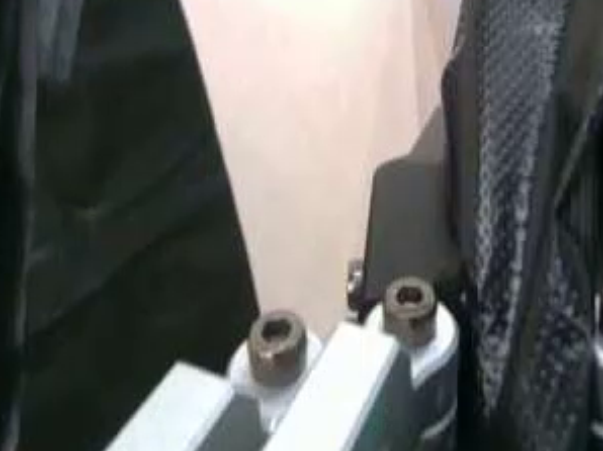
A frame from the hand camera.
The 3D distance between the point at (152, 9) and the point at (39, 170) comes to 108 mm.
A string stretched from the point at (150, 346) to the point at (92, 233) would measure 69 mm.
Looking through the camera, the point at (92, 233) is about 423 mm away.
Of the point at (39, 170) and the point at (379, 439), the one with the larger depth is the point at (39, 170).
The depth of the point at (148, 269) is 449 mm.
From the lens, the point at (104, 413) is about 437 mm away.
